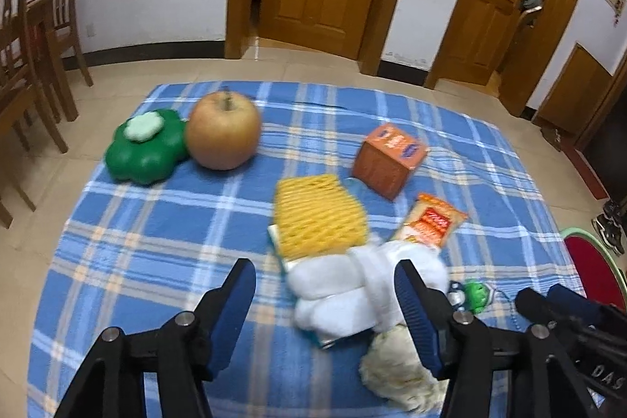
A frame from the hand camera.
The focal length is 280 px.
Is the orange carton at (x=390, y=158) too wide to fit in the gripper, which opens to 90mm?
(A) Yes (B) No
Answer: (B)
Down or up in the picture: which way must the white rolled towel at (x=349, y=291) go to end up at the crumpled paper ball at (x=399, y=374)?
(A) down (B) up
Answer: (A)
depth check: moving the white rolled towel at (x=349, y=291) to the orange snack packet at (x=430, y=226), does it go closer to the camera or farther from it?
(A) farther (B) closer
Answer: (A)
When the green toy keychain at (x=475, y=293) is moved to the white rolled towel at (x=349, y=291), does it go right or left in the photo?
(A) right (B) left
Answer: (B)
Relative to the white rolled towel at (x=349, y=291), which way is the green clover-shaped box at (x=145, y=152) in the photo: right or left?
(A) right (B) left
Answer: (B)
